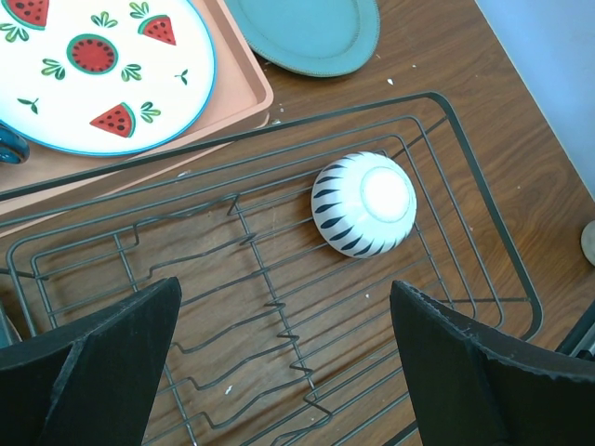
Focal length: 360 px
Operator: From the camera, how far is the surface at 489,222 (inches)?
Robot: It's 19.6 in away.
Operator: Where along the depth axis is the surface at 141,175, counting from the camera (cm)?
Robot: 33.3 cm.
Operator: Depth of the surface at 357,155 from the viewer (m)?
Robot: I'd say 0.360 m.
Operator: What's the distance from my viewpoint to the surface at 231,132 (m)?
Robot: Roughly 0.365 m from the viewpoint.
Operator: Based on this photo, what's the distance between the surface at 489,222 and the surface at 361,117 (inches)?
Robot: That's roughly 9.1 in.
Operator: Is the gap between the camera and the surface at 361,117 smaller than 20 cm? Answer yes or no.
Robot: No.
